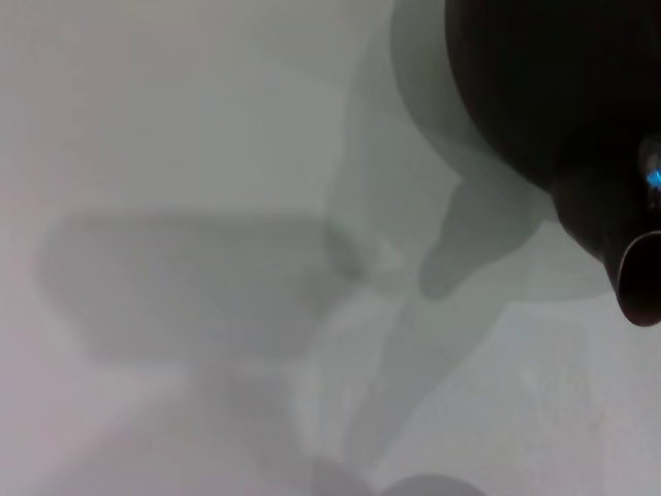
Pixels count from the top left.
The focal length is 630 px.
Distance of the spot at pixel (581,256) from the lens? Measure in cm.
The spot at pixel (581,256) sits about 22.0 centimetres away.

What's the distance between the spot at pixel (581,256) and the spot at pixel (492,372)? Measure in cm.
Roughly 5.1 centimetres in a straight line.

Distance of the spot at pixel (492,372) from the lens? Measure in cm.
Maybe 21.4 centimetres.

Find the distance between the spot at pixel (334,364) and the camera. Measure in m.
I'd say 0.212 metres.

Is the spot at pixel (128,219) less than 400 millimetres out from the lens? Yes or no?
yes

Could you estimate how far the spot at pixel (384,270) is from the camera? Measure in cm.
Its depth is about 21.6 centimetres.

